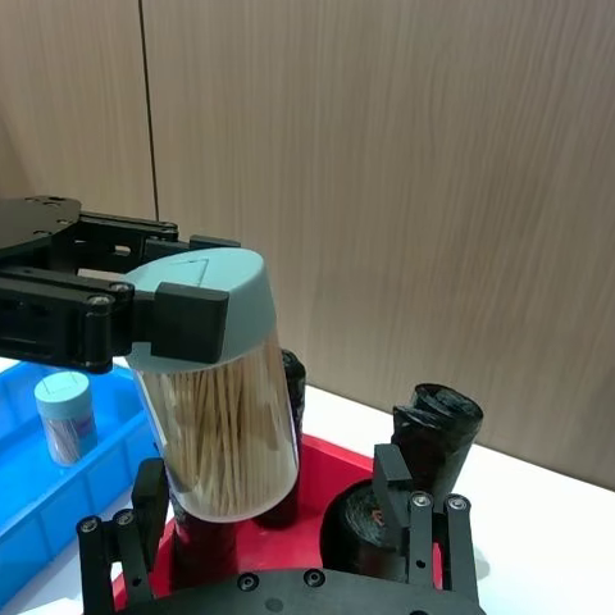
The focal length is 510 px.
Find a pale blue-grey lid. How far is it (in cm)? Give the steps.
Location: (63, 391)
Endpoints: (35, 395), (90, 395)
Apparent size = 90 - 35 = 55 px
Physical size ~ 4.9 cm
Distance = focal length * physical size / apparent size = 510 * 4.9 / 55 = 45.4 cm
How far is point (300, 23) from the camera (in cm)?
47.5
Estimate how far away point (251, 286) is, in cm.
14.5
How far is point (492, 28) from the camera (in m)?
0.396
